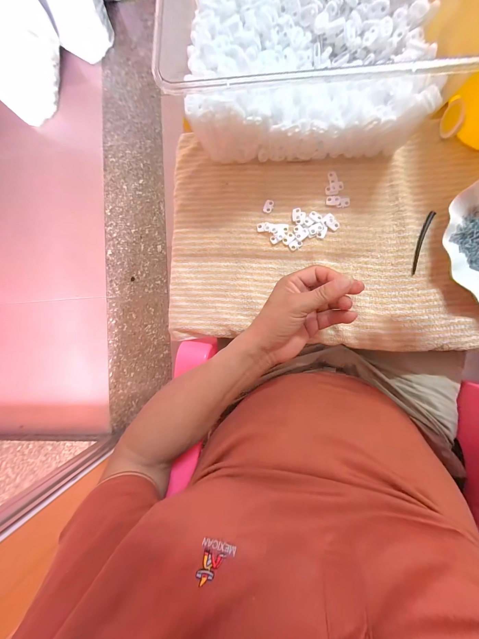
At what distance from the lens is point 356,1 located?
27.8cm

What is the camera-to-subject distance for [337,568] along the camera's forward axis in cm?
17.7

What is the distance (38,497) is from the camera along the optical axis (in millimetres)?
512

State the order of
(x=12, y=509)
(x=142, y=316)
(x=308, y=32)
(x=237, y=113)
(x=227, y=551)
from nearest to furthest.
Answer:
1. (x=227, y=551)
2. (x=237, y=113)
3. (x=308, y=32)
4. (x=12, y=509)
5. (x=142, y=316)

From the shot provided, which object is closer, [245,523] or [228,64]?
[245,523]

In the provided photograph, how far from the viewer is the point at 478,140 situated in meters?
0.293

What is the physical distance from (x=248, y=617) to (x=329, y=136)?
0.442 metres

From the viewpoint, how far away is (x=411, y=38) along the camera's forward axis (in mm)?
268

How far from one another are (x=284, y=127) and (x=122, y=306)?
818 millimetres

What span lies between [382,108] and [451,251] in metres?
0.187

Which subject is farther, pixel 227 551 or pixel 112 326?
pixel 112 326

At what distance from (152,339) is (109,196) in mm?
599

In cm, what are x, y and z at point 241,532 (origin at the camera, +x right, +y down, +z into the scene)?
(0.1, 17.5, 19.6)

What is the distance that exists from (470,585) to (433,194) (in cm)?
40.8

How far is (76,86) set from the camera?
1021 mm

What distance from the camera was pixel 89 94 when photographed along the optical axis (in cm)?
106.4

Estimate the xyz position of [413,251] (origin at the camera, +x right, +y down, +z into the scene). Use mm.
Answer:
(235, -92, 322)

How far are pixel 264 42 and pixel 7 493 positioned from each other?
1344mm

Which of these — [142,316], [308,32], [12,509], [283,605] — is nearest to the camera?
[283,605]

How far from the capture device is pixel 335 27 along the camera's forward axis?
286 millimetres

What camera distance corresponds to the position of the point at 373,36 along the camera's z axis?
0.279m

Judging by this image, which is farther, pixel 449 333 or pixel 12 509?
pixel 12 509

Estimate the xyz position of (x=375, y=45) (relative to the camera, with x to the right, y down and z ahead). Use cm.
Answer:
(16.2, -32.5, 28.3)
